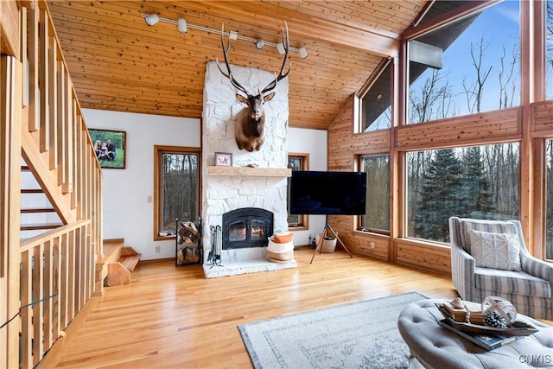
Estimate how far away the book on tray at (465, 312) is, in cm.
162.1
